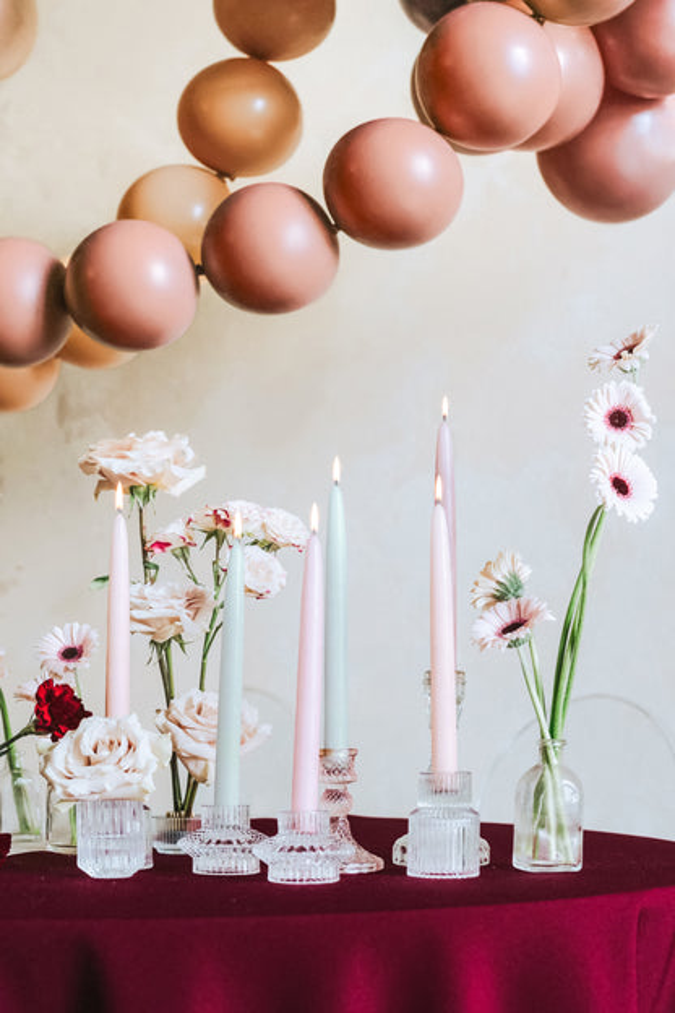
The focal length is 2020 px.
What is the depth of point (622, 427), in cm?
173.0
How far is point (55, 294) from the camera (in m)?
1.992
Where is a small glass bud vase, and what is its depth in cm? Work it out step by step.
Location: (549, 815)
Edges: (546, 870), (552, 739)
Span in pixels = sqrt((552 - 546)^2 + (870 - 739)^2) = 131 px
True span: about 10.7 cm
Distance from the camera = focal length * true span / span in pixels = 2020 * 10.7 / 131 = 165.0 cm
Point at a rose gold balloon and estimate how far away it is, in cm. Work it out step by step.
Location: (393, 184)
Edges: (323, 181), (463, 187)
Span in pixels = sqrt((463 - 323)^2 + (187 - 181)^2) = 140 px
True span: about 13.2 cm
Distance from the camera = focal length * true span / span in pixels = 2020 * 13.2 / 140 = 190.5 cm
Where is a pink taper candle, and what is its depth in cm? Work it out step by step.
Location: (310, 679)
Edges: (304, 809), (313, 507)
Span in pixels = sqrt((313 - 304)^2 + (809 - 507)^2) = 302 px
True span: about 22.9 cm
Distance from the camera = focal length * true span / span in pixels = 2020 * 22.9 / 302 = 153.2 cm
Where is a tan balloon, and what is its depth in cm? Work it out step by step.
Location: (270, 249)
Edges: (203, 242), (338, 255)
Span in pixels = sqrt((338 - 203)^2 + (255 - 242)^2) = 136 px
True span: about 13.0 cm
Distance from the camera = focal length * true span / span in pixels = 2020 * 13.0 / 136 = 193.1 cm
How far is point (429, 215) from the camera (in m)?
1.937
